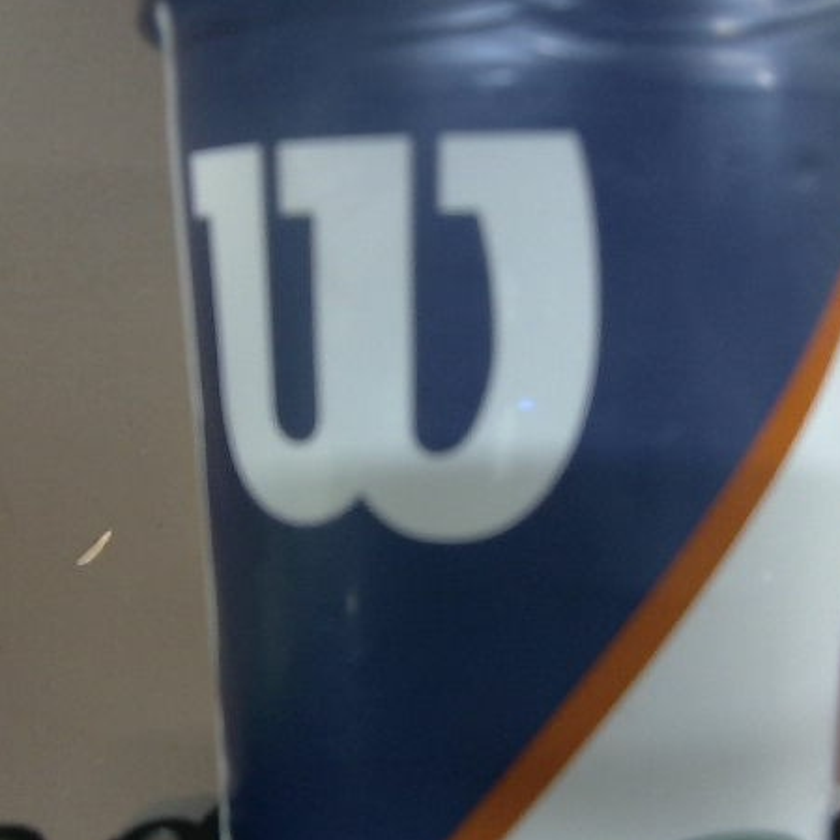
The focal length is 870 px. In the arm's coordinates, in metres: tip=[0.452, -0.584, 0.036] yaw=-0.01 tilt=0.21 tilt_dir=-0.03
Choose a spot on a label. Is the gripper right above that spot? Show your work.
Label: pixel (530, 431)
Where the gripper would land: (485, 727)
Offset right in the image ≈ 0.018 m
Offset up in the image ≈ 0.051 m
Image right, in the arm's axes = (cos(yaw), sin(yaw)) = (cos(-0.01), sin(-0.01)) = (1.000, -0.010)
Image up, in the arm's axes = (-sin(yaw), cos(yaw)) = (0.010, 1.000)
Move = offset right × image right + offset up × image up = 0.018 × (1.000, -0.010) + 0.051 × (0.010, 1.000) = (0.019, 0.051) m
New position = tip + move = (0.452, -0.584) + (0.019, 0.051) = (0.471, -0.533) m
Distance to move = √(0.019² + 0.051²) = 0.054 m
Lined up (within 0.02 m)? 0.054 ≥ 0.02, so no
